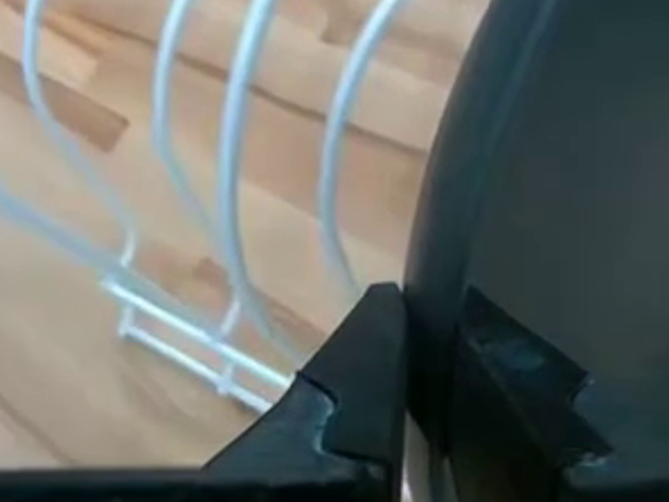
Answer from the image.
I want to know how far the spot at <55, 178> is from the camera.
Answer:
About 44.6cm
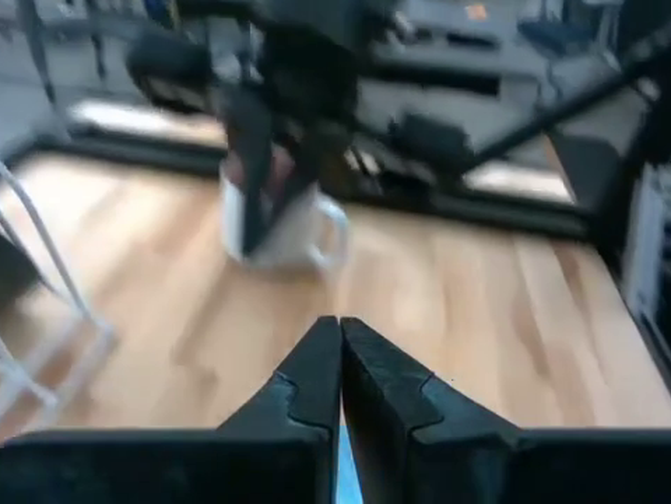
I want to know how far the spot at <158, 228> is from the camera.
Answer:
About 48.6cm
